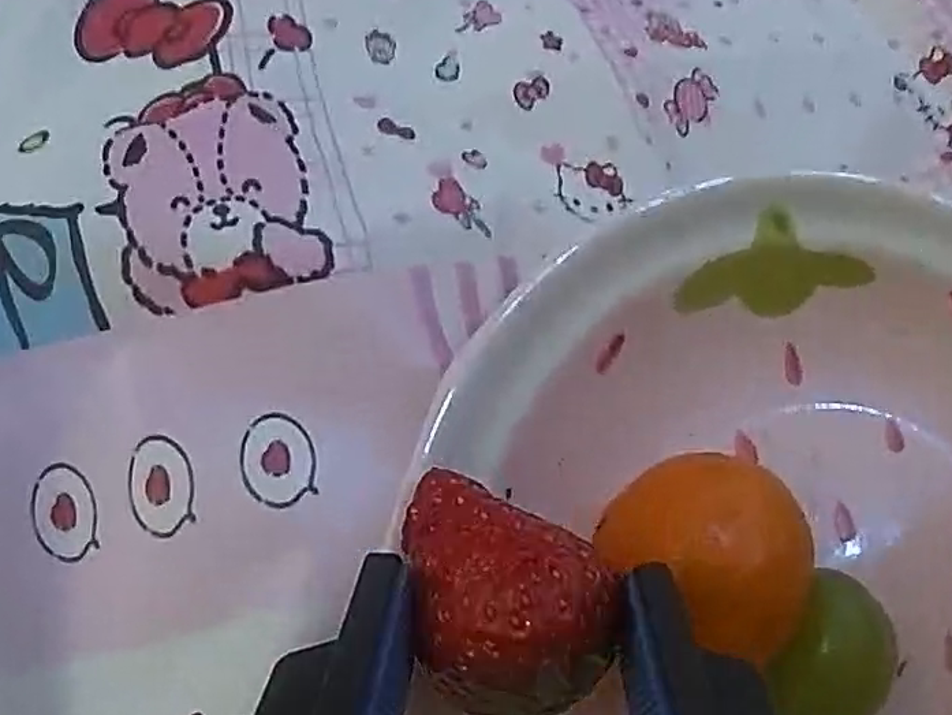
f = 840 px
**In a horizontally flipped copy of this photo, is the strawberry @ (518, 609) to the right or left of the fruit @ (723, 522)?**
Right.

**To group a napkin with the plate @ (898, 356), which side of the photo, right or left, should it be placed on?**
Right.

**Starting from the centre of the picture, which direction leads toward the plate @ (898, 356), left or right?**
Right.

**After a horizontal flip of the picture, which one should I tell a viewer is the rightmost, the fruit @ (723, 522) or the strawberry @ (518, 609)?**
The strawberry.

